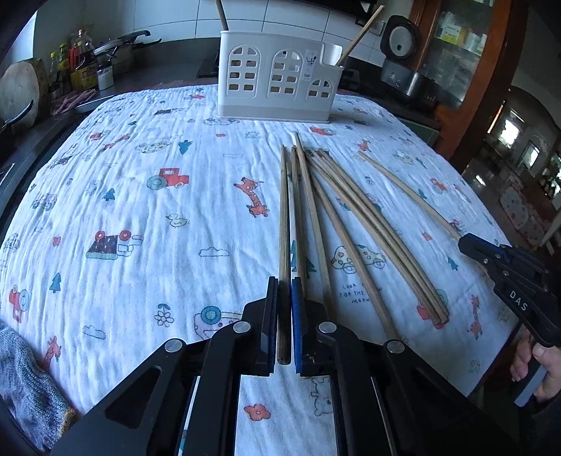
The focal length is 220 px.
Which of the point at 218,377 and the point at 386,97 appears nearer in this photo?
the point at 218,377

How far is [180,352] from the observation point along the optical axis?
0.06 m

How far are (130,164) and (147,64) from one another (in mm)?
1004

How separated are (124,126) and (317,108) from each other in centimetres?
32.3

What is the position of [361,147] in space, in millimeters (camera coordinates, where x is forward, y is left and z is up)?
(301, -121, 121)

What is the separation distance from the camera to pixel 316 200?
0.681 ft

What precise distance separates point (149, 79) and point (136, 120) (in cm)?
43.6

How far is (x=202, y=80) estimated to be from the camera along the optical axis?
1.539 ft

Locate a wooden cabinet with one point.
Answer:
[462, 68]

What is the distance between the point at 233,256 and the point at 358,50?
1.37 m

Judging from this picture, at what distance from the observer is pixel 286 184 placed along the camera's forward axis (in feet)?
0.71

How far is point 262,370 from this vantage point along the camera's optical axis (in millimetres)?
60

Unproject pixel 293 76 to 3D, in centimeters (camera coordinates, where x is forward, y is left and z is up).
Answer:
(26.9, -1.7, 22.2)

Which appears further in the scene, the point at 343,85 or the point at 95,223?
the point at 343,85

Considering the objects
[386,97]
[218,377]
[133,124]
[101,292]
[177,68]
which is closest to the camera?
[218,377]

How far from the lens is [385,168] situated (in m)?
0.27

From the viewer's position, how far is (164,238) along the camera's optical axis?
156 millimetres

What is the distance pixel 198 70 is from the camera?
593mm

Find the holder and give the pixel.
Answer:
[279, 86]

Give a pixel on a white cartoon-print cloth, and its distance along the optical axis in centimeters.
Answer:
[139,211], 16.7 centimeters
